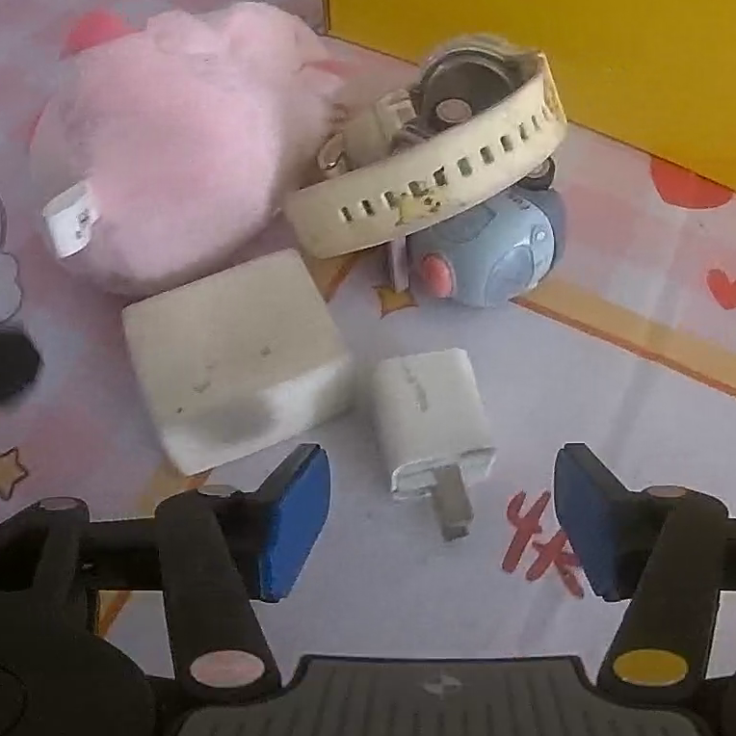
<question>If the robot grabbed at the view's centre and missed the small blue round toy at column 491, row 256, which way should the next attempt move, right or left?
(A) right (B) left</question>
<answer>(A)</answer>
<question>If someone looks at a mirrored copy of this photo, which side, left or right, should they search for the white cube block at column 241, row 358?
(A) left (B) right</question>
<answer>(B)</answer>
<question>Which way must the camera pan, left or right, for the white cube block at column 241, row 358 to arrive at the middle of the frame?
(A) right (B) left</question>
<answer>(B)</answer>
